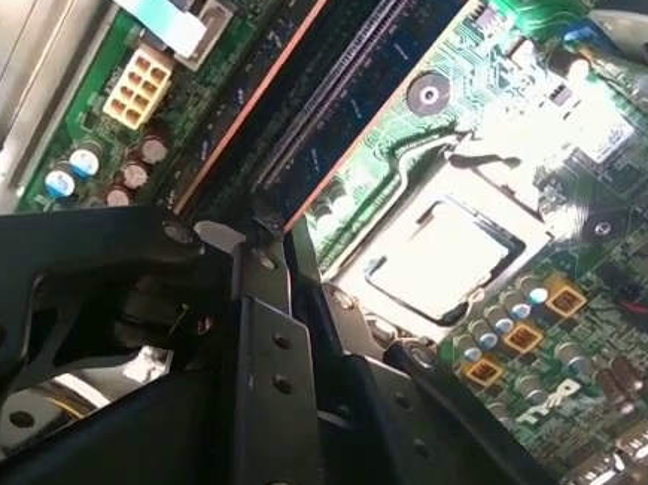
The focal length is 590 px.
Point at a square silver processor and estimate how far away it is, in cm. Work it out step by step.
Location: (456, 240)
Opposite edges: (377, 314), (505, 192)
Size in the image = √((505 - 377)² + (314 - 192)²) = 177 px
True size ≈ 5.5 cm
Distance from the camera = focal length · true size / size in the image = 590 · 5.5 / 177 = 18.3 cm
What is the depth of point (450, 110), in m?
0.163
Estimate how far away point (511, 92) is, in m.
0.161
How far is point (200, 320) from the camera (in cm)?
11.0
